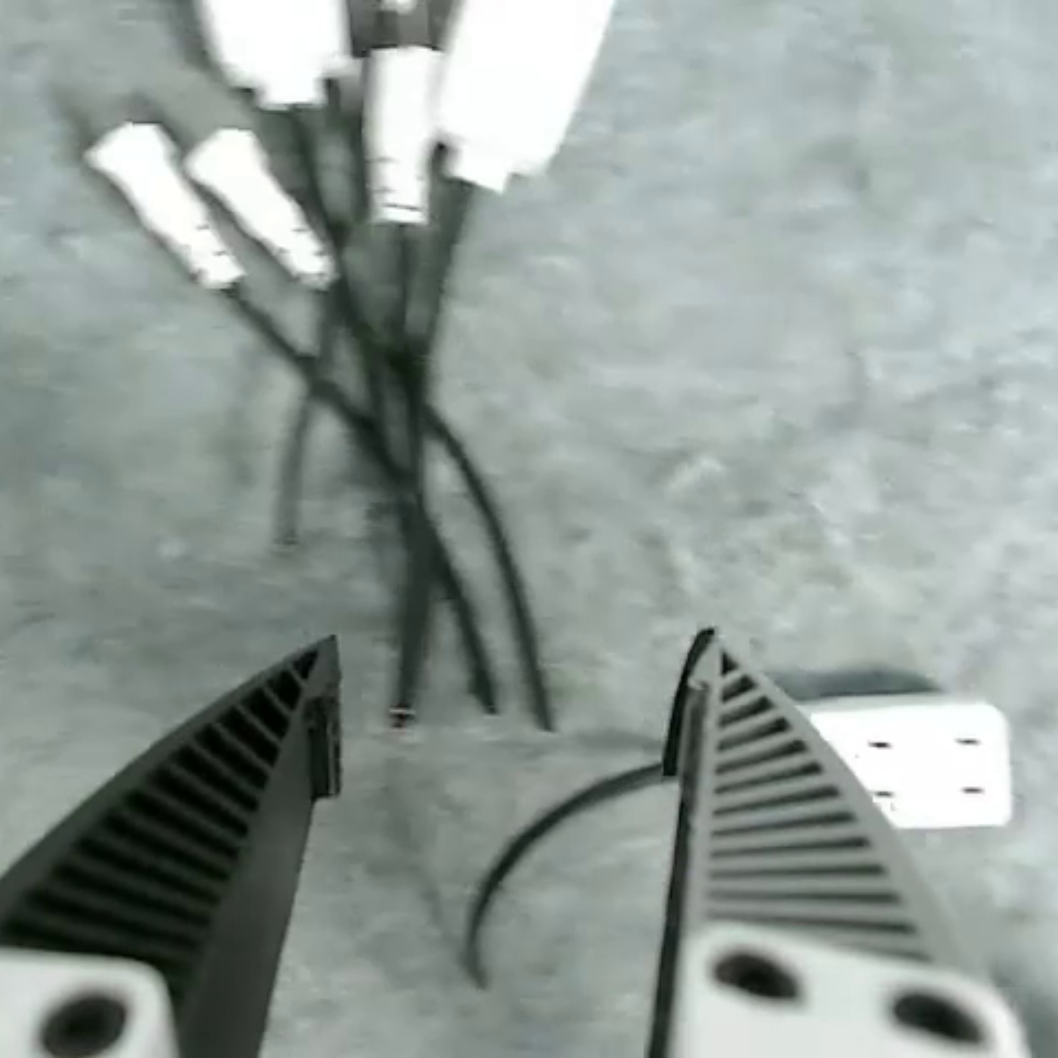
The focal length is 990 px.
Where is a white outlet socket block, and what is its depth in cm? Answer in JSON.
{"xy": [929, 754], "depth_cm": 24.8}
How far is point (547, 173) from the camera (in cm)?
24.2
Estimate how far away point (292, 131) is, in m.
0.234
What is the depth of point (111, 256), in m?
0.245
